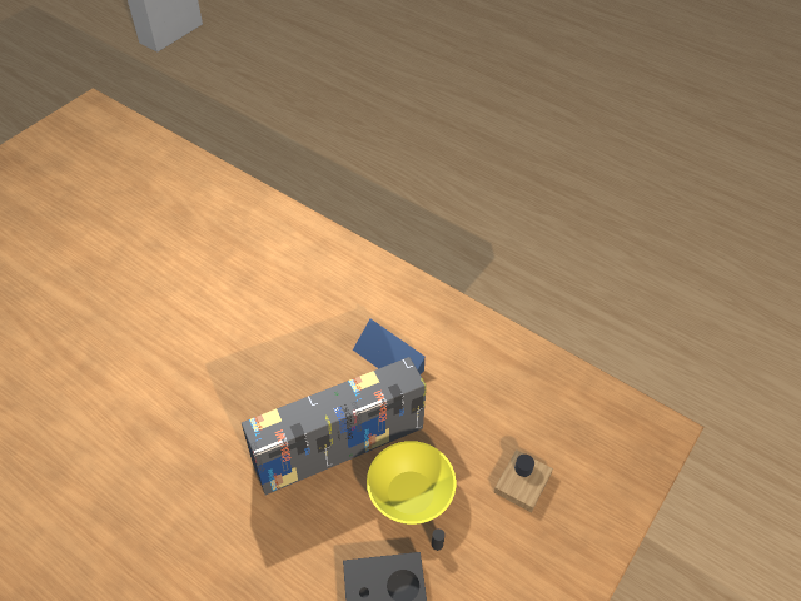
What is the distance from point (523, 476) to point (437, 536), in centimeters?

14.3

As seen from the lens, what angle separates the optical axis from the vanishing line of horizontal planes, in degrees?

51

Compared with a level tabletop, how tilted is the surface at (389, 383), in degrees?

0

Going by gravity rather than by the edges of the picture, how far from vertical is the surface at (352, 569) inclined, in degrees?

90

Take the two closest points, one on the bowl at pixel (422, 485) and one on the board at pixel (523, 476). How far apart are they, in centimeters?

5.5

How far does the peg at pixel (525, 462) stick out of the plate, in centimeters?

1.8

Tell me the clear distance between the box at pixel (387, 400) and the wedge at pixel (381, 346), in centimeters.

2.0

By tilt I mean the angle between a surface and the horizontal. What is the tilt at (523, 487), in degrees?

0

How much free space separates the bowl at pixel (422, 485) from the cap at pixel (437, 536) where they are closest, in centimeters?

1.2

